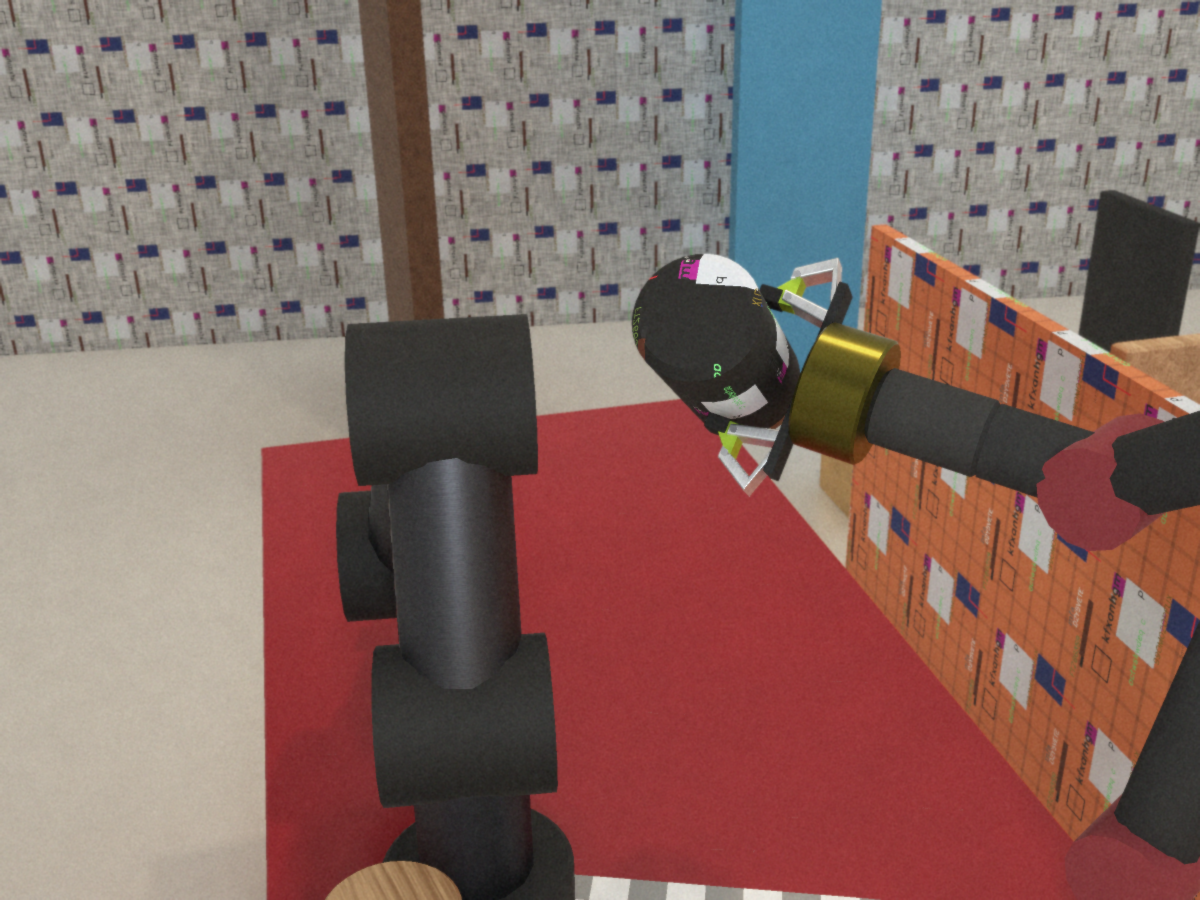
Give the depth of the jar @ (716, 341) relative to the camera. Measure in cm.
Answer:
69.9 cm.
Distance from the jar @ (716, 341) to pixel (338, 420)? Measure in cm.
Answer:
250.9 cm.
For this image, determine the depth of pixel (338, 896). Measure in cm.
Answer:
68.5 cm.
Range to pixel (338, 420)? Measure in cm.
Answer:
310.5 cm.
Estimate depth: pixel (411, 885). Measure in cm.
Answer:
69.1 cm.
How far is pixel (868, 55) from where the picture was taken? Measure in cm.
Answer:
297.1 cm.
